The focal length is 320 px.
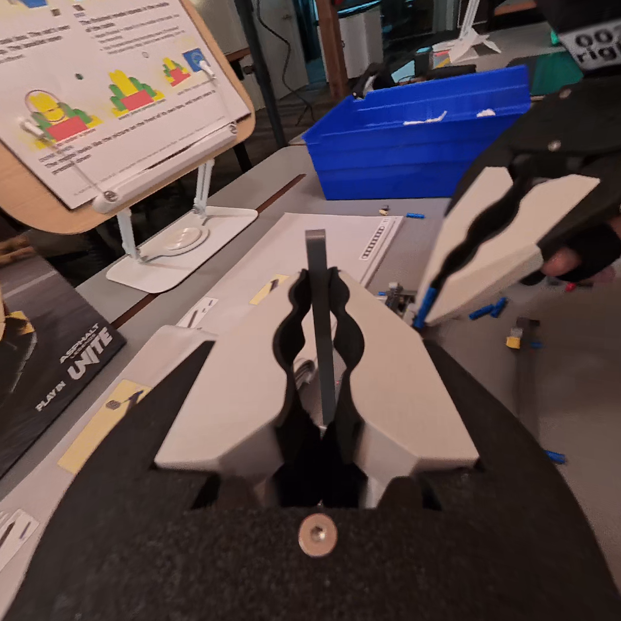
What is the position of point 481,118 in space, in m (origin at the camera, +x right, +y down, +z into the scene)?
(0.193, -0.216, 0.353)

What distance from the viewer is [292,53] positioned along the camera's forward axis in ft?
16.427

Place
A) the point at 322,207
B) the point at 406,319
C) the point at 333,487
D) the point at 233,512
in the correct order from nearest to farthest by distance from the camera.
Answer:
the point at 233,512
the point at 333,487
the point at 406,319
the point at 322,207

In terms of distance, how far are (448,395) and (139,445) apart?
0.231ft

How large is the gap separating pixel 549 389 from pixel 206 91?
512 mm

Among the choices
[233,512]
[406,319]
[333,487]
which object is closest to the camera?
[233,512]

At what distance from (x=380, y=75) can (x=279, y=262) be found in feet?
1.948

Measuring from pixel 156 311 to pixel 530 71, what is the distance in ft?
3.351

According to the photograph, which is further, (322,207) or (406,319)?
(322,207)

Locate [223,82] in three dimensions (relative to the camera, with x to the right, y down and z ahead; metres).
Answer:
(-0.120, -0.317, 0.453)

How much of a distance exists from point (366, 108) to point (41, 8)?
44.9cm

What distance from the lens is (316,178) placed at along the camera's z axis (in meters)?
0.605

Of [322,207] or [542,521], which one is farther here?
[322,207]

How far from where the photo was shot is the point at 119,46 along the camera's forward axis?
14.74 inches

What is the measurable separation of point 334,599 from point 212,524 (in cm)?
2.1

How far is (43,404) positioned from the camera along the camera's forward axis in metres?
0.310

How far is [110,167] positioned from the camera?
35.9 centimetres

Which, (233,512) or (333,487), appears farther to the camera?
(333,487)

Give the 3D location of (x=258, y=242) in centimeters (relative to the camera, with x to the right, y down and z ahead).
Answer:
(-7.5, -9.9, 47.2)

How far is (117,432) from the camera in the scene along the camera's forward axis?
7.1cm

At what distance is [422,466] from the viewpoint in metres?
0.062

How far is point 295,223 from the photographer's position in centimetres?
48.8

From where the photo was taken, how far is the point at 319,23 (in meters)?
3.616
